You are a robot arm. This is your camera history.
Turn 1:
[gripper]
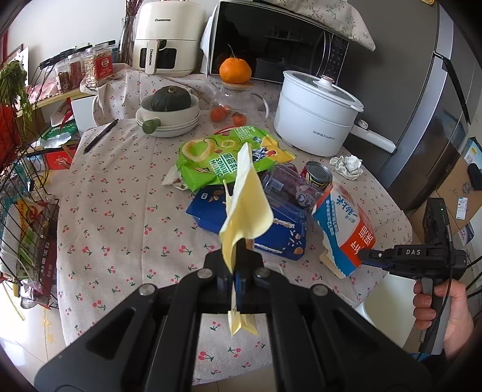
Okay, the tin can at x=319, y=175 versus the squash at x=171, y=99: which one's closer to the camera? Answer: the tin can
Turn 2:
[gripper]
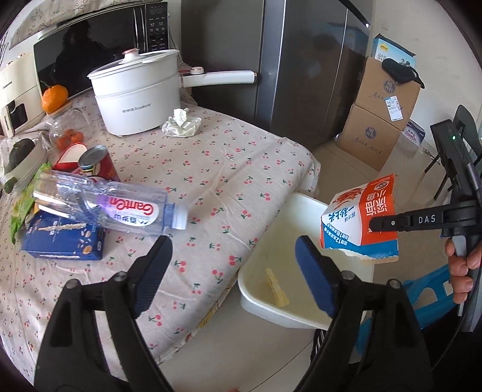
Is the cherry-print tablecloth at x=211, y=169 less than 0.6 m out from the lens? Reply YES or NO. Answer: YES
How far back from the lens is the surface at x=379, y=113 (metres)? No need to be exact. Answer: approx. 0.68 m
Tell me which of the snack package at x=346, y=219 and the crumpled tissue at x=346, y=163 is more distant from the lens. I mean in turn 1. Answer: the crumpled tissue
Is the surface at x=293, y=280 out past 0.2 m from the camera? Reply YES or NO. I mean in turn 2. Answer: YES
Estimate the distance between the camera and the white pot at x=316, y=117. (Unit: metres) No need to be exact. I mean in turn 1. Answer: approx. 0.37 m
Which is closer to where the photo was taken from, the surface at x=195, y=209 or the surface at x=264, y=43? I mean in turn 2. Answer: the surface at x=195, y=209
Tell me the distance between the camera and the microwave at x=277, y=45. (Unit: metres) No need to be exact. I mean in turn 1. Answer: approx. 0.42 m
